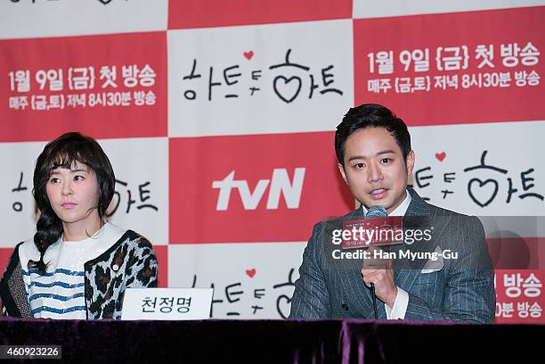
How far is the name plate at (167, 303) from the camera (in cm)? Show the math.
Edges: (122, 303), (211, 303)
Physical size ≈ 17.2 cm
Apparent size = 211 - 122 = 89 px
Focal length ≈ 1450 px
Depth = focal length * physical size / apparent size = 1450 * 17.2 / 89 = 280.2 cm
